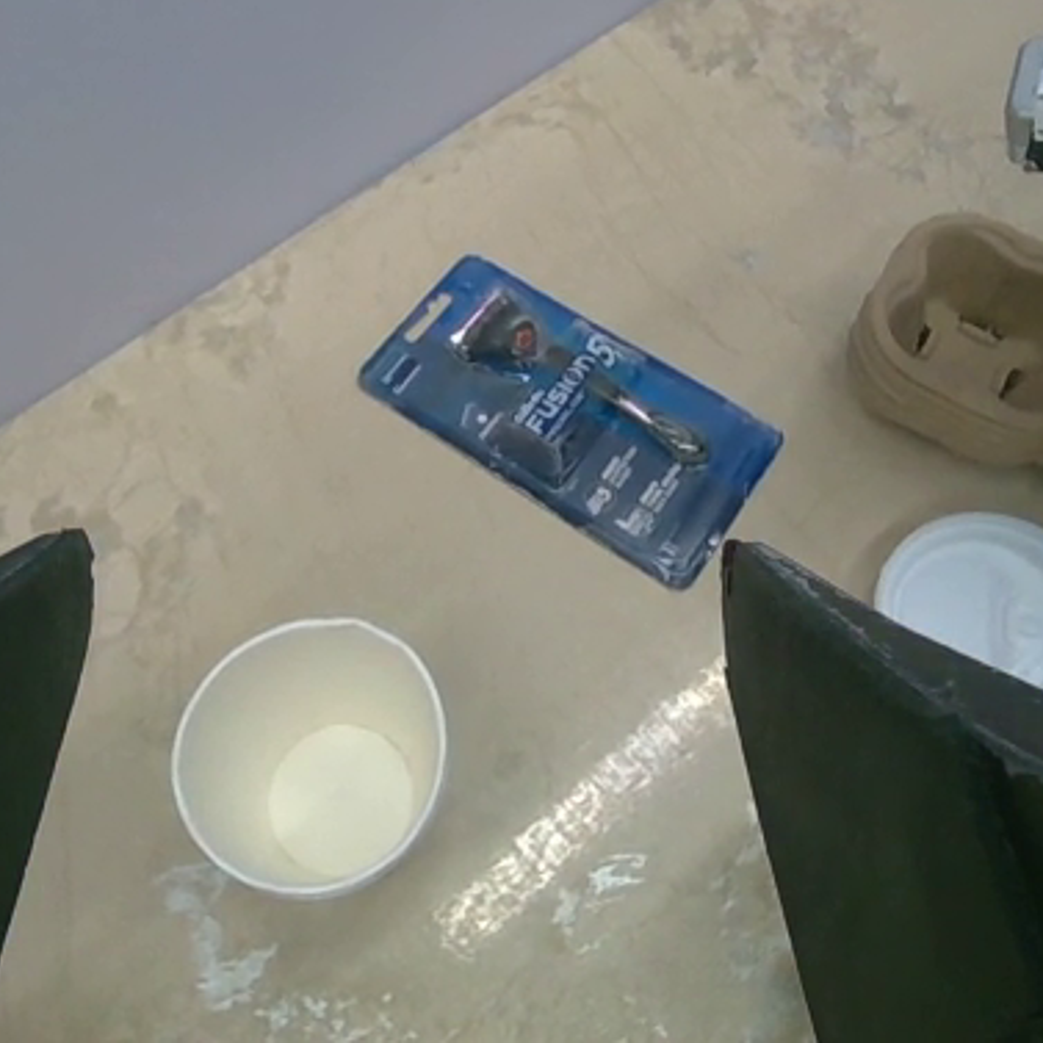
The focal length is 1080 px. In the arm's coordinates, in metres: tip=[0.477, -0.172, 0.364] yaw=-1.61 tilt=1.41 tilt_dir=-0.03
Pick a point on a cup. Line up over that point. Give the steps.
Cup: at (311, 751)
Where the gripper would land: (475, 900)
Offset right in the image ~ -0.066 m
Offset up in the image ~ 0.055 m
Image right, in the arm's axes = (cos(yaw), sin(yaw)) = (cos(-1.61), sin(-1.61)) = (-0.039, -0.999)
Image up, in the arm's axes = (-sin(yaw), cos(yaw)) = (0.999, -0.039)
Move = offset right * image right + offset up * image up = -0.066 * (-0.039, -0.999) + 0.055 * (0.999, -0.039) = (0.058, 0.064) m
New position = tip + move = (0.477, -0.172) + (0.058, 0.064) = (0.535, -0.108) m
Length of the move = sqrt(0.058**2 + 0.064**2) = 0.086 m
Lined up before the move (within 0.02 m)? 0.086 >= 0.02, so no
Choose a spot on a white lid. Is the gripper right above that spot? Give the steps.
White lid: at (986, 585)
Where the gripper would land: (475, 900)
Offset right in the image ~ 0.233 m
Offset up in the image ~ 0.125 m
Image right, in the arm's axes = (cos(yaw), sin(yaw)) = (cos(-1.61), sin(-1.61)) = (-0.039, -0.999)
Image up, in the arm's axes = (-sin(yaw), cos(yaw)) = (0.999, -0.039)
Move = offset right * image right + offset up * image up = 0.233 * (-0.039, -0.999) + 0.125 * (0.999, -0.039) = (0.116, -0.238) m
New position = tip + move = (0.477, -0.172) + (0.116, -0.238) = (0.593, -0.410) m
Length of the move = sqrt(0.116**2 + (-0.238)**2) = 0.265 m
Lined up (within 0.02 m)? 0.265 >= 0.02, so no
